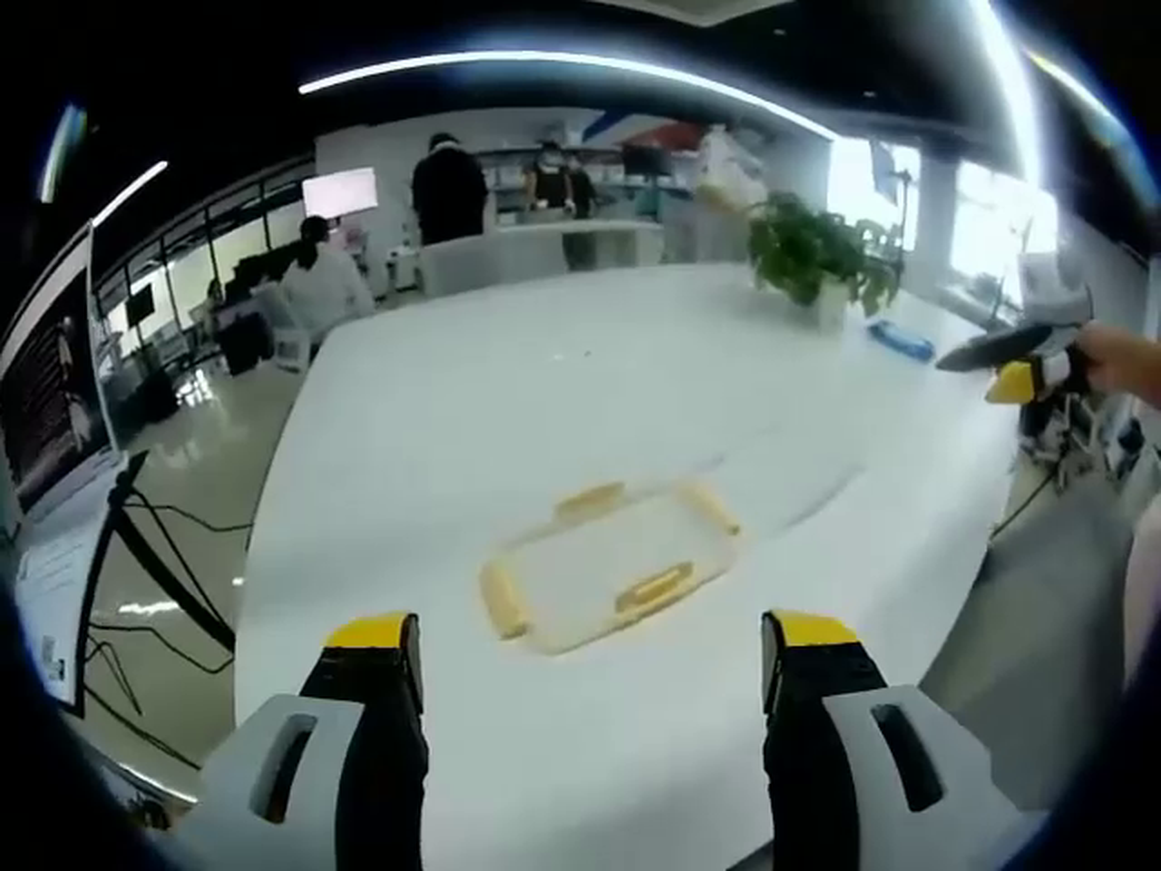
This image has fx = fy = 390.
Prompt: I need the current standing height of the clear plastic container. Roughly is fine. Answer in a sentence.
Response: I'd say 3 centimetres.

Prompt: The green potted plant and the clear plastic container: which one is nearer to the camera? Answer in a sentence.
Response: It's the clear plastic container.

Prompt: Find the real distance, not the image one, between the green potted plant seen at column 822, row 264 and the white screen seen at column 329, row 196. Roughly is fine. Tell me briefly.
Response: ~288 centimetres

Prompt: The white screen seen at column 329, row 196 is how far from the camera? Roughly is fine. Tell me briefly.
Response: 182 centimetres or so.

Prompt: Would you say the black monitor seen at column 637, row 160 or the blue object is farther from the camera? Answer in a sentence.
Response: The black monitor is the more distant one.

